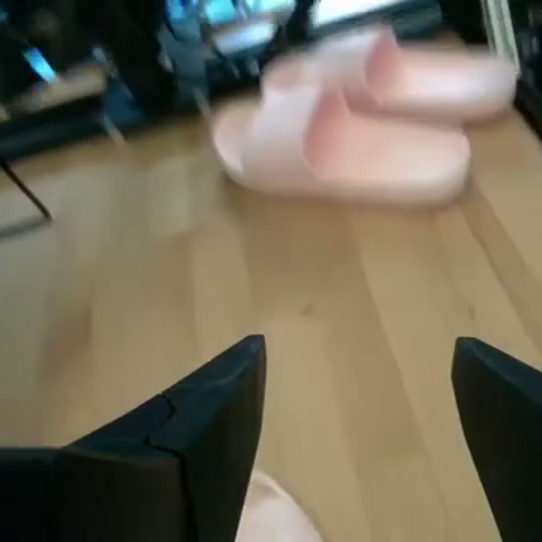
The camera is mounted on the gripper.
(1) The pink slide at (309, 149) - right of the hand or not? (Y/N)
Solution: N
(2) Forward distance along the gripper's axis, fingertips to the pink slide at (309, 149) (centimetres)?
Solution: 33.9
